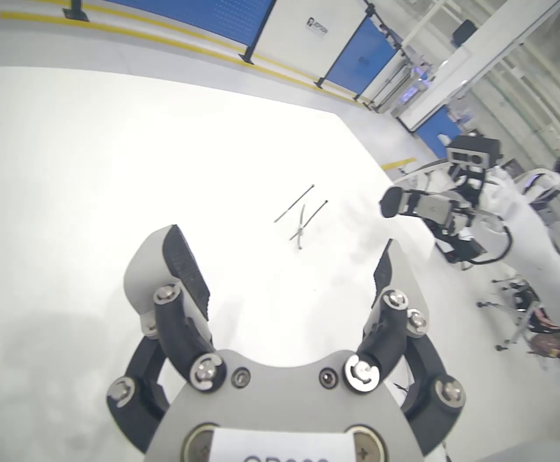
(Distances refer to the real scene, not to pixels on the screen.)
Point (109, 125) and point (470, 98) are 5.97 metres apart.
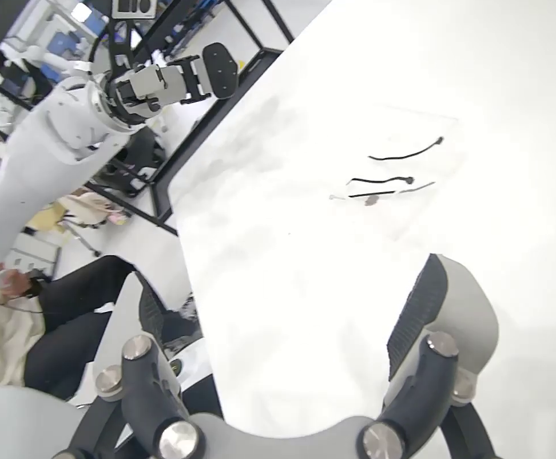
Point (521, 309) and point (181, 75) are 0.42 metres apart.
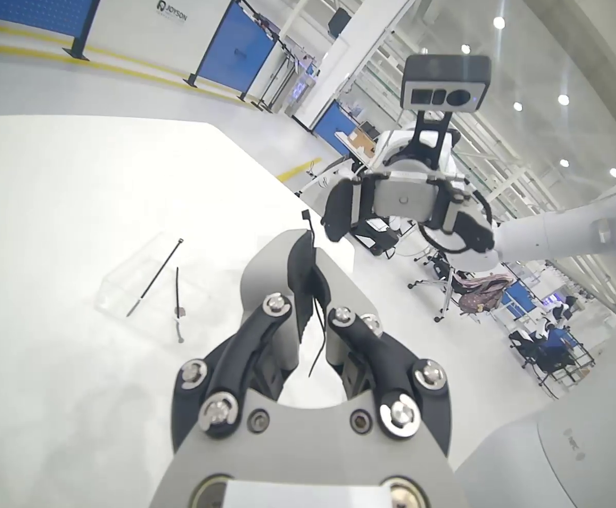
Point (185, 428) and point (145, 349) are 0.20 metres apart.
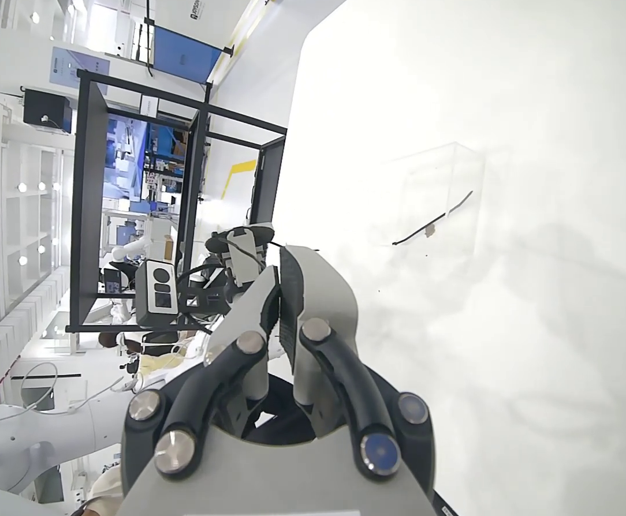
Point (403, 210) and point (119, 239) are 4.58 metres apart.
